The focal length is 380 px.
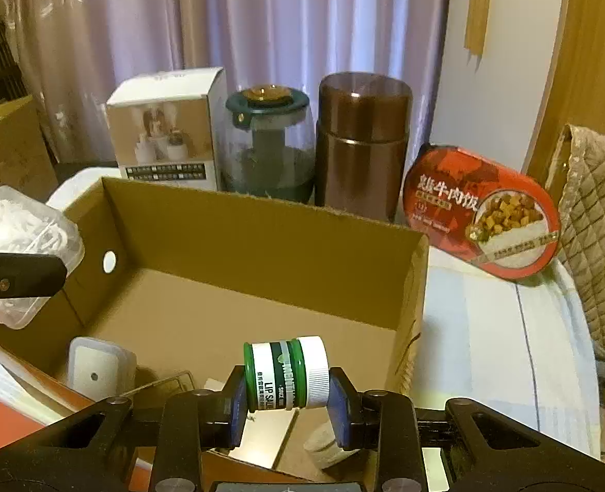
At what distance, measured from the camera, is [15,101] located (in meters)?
0.933

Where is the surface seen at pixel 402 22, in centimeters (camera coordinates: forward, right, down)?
(109.5, 33.1, -74.2)

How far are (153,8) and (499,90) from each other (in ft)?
3.918

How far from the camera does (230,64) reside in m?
1.253

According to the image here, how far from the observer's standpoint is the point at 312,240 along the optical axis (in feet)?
1.107

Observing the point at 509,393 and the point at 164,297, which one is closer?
the point at 509,393

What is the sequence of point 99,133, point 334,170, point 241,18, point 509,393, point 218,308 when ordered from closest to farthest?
1. point 509,393
2. point 218,308
3. point 334,170
4. point 241,18
5. point 99,133

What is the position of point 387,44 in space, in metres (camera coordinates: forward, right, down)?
(1.142, 0.285, -0.674)

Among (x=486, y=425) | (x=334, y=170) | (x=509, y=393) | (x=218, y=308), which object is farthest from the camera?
(x=334, y=170)

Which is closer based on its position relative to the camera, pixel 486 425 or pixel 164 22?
pixel 486 425

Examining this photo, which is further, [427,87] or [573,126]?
[427,87]

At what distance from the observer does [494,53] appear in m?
0.612

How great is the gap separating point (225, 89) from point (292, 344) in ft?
1.398

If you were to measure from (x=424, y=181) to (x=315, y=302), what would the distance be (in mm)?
209

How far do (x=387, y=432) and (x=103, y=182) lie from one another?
38.7cm

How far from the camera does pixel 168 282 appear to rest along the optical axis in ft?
1.393

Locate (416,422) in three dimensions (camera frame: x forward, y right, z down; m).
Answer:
(0.078, 0.026, 0.039)

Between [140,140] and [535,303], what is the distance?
519 millimetres

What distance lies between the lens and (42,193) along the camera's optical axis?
1055 millimetres

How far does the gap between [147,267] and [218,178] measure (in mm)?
143

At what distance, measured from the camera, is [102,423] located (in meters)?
0.071

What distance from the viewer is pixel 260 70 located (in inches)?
50.72

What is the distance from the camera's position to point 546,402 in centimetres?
30.7
